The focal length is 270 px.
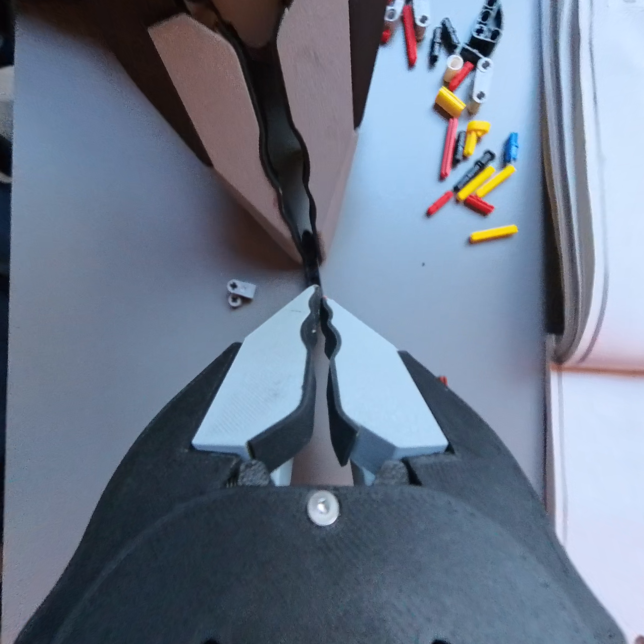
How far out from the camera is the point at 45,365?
176 millimetres

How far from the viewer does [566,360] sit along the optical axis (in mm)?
132

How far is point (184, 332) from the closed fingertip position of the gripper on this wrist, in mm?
88

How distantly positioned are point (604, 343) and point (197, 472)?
17.1 cm

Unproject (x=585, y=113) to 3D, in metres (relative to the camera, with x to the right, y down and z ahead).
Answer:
(0.123, -0.097, 0.126)

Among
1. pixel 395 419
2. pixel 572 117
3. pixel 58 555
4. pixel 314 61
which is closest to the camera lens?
pixel 395 419

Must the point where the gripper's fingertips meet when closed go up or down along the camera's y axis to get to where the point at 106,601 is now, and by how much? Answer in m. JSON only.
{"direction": "down", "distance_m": 0.055}

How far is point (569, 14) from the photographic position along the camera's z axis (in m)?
0.136

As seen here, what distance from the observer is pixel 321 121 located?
0.343 ft

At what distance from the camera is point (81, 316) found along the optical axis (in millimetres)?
174

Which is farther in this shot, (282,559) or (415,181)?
(415,181)

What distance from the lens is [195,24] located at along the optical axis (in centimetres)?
8.5

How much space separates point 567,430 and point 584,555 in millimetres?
65

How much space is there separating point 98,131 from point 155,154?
4.2cm

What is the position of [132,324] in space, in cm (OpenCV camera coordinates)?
(-12.0, 0.2, 17.0)

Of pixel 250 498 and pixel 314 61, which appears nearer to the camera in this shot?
pixel 250 498

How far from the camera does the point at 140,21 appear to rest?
0.084 metres

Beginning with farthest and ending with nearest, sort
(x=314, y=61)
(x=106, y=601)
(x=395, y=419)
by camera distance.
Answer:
(x=314, y=61)
(x=395, y=419)
(x=106, y=601)

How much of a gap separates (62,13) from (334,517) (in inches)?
12.45

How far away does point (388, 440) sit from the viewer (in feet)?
0.215

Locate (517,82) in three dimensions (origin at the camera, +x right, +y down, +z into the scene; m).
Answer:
(0.107, -0.131, 0.148)

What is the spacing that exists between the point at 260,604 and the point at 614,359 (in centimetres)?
17.3

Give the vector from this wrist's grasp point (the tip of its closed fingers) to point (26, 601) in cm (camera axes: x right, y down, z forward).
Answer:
(-19.2, 19.5, 2.3)

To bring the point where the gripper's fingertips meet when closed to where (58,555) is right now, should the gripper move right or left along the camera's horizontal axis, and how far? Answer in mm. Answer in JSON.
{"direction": "left", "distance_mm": 169}

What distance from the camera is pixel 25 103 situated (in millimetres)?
177

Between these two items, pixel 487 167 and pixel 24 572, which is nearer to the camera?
pixel 487 167

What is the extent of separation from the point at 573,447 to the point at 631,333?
0.208ft
